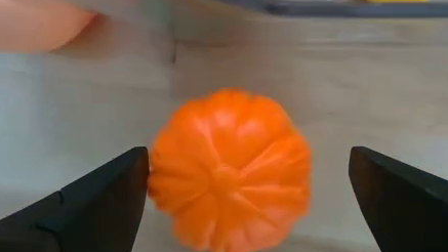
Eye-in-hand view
<question>Where along the depth axis is the orange pumpkin toy at (x=229, y=172), counting from the camera?</question>
<answer>Approximately 94 millimeters</answer>
<question>Determine whether the orange pumpkin toy at (x=229, y=172) is narrower than 100 millimeters. Return a boolean.</question>
<answer>True</answer>
